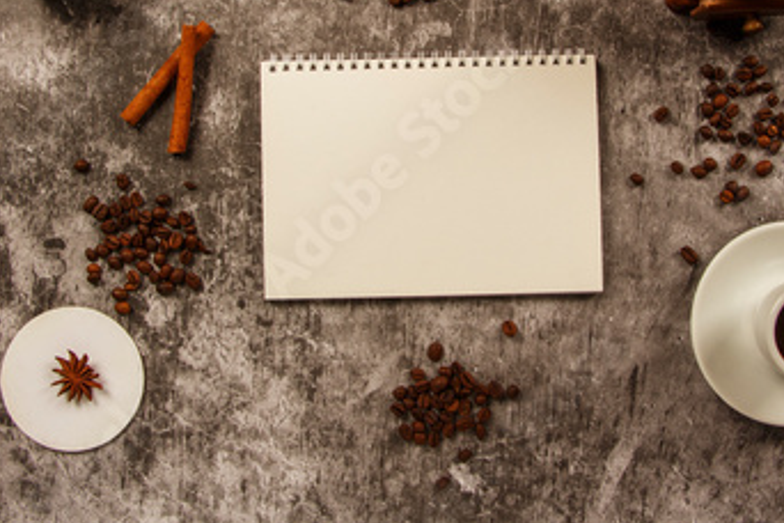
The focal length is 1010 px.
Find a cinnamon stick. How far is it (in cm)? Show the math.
Position in the image: (186, 86)
Opposite edges: (175, 152), (193, 26)
Apparent size = √((193 − 175)² + (152 − 26)²) = 127 px
Real size ≈ 8.1 cm
Distance from the camera = focal length × real size ÷ apparent size = 1010 × 8.1 ÷ 127 = 64.4 cm
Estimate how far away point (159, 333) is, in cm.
65.2
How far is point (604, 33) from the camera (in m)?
0.653
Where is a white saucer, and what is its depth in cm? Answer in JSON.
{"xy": [737, 324], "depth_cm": 61.5}
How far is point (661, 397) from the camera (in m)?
0.649
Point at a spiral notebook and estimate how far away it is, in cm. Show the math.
Position in the image: (429, 177)
Opposite edges: (264, 182), (599, 173)
Apparent size = √((599 − 264)² + (182 − 173)²) = 335 px
Real size ≈ 21.4 cm
Distance from the camera = focal length × real size ÷ apparent size = 1010 × 21.4 ÷ 335 = 64.5 cm
